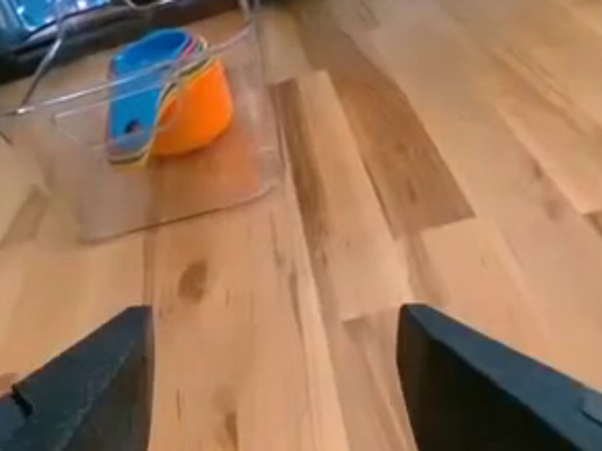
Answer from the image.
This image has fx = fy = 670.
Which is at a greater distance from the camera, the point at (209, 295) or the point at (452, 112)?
the point at (452, 112)
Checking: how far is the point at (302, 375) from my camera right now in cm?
roughly 30.0 cm
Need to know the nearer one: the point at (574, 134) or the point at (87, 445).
the point at (87, 445)
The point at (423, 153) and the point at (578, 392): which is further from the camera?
the point at (423, 153)
